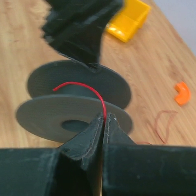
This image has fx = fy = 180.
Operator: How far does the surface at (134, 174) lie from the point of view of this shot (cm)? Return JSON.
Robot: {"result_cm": 3}
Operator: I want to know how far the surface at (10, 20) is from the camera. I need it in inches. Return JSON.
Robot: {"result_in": 22}
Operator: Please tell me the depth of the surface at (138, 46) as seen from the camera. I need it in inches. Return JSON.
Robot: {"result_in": 24}
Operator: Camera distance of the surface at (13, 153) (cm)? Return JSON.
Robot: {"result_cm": 3}
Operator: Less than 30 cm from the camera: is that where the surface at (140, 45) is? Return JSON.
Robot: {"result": false}
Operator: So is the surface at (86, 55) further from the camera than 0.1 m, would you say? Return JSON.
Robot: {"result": true}
